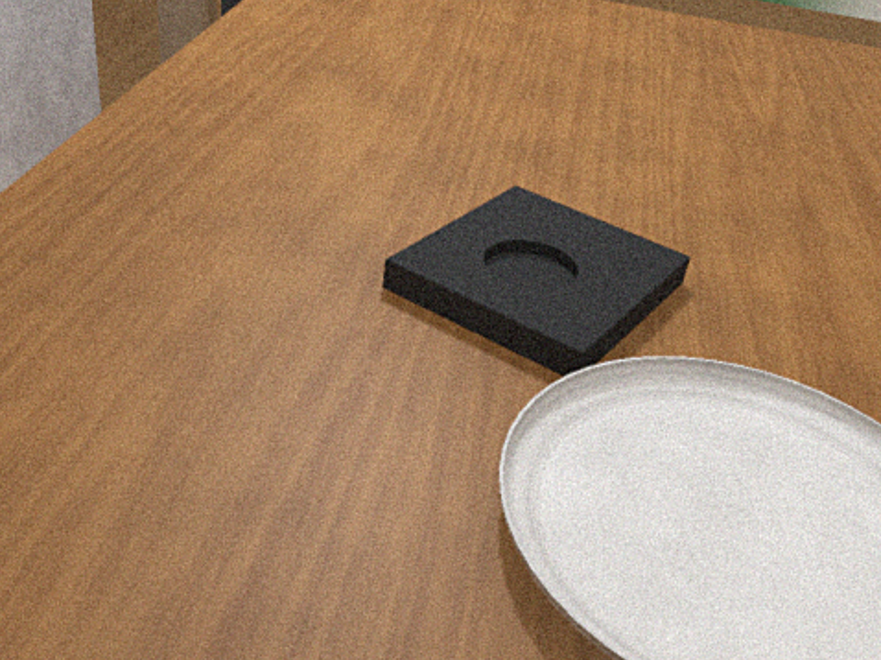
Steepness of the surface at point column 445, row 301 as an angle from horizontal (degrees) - 90°
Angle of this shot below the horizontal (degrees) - 34°
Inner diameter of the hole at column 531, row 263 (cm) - 4.4 cm
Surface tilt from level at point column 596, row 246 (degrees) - 0°
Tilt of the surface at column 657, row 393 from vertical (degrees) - 74°
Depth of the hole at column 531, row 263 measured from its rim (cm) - 0.7 cm
